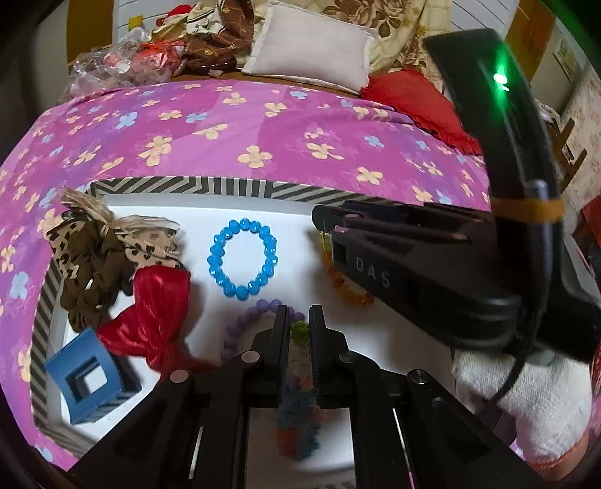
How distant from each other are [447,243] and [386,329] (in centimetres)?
11.5

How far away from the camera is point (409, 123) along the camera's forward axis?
0.467 m

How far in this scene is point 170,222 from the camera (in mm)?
154

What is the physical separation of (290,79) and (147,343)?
0.746m

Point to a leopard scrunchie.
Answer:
(101, 260)

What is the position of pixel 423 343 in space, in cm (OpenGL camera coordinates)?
(10.9, -8.1, -17.3)

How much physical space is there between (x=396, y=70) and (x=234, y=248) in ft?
3.062

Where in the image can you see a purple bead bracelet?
(240, 327)

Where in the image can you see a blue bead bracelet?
(243, 258)

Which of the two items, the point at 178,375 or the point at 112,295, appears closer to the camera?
the point at 178,375

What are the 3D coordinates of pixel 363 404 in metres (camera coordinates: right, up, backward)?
(0.018, -0.044, -0.056)

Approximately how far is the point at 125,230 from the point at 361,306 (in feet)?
0.638

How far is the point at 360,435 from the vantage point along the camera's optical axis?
0.148 feet

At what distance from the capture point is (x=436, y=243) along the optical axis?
85mm

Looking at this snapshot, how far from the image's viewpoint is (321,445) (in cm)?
11.9

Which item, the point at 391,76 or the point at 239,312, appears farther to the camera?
the point at 391,76

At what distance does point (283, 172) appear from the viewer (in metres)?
0.254

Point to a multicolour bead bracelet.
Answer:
(298, 421)

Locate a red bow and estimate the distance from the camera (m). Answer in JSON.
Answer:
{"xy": [154, 304], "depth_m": 0.122}

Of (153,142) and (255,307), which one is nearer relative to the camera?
(255,307)

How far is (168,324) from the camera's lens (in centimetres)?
12.1

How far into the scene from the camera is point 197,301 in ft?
0.512
